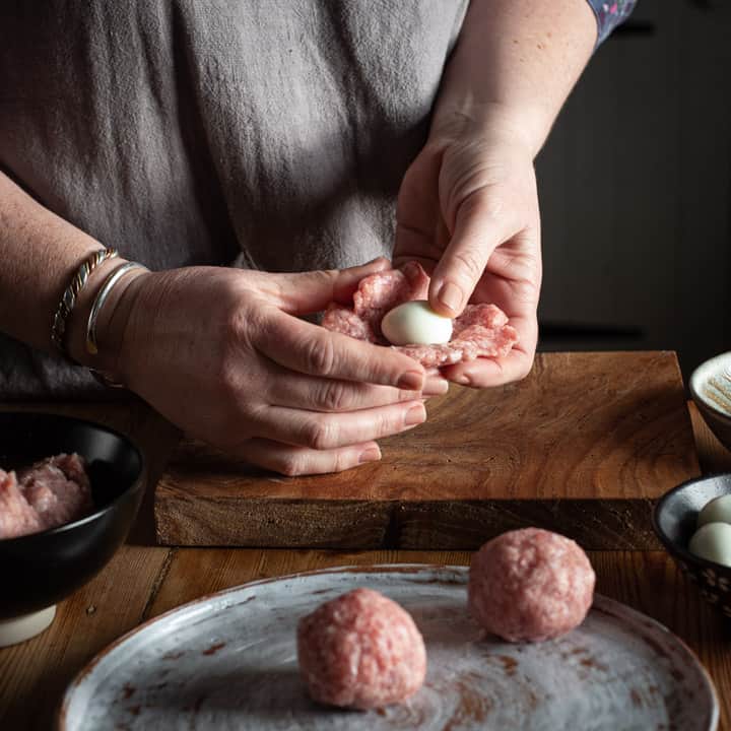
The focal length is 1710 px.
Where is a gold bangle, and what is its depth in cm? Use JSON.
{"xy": [74, 293], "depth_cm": 75.8}
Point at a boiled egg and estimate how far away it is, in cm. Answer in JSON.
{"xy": [415, 325], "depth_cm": 73.7}
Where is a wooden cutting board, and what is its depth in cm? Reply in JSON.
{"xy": [468, 470], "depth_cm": 74.9}
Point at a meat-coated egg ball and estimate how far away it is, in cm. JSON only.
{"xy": [360, 652], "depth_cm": 58.3}
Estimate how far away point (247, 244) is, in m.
0.870
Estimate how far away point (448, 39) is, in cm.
87.5
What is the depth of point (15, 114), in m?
0.825
